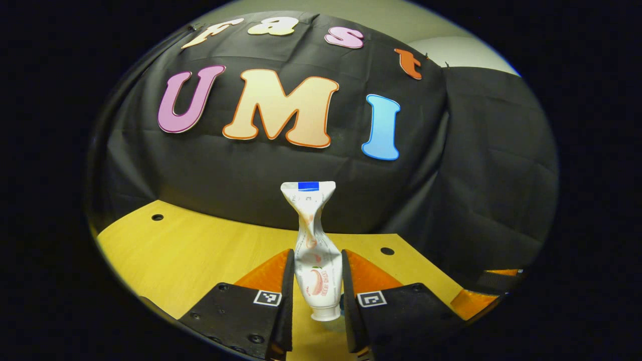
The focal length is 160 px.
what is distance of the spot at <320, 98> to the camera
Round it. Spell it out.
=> Nineteen inches
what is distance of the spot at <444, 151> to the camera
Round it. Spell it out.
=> Twenty-five inches
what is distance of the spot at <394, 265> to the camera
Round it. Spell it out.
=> Sixteen inches
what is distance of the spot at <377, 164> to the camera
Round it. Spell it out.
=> Twenty-three inches
